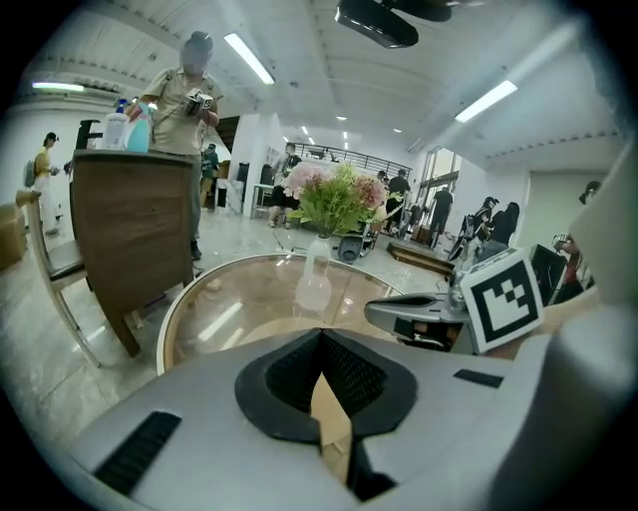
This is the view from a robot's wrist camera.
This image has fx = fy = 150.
Seen from the camera, the spot at (235, 240) lies at a depth of 177.0 centimeters.
A string stretched from the spot at (198, 218) to the spot at (363, 264) would measure 188.9 centimeters.
From the viewpoint of this photo, the spot at (290, 262) is 53.6 centimeters away.
The spot at (363, 264) is at a depth of 195.2 centimeters.
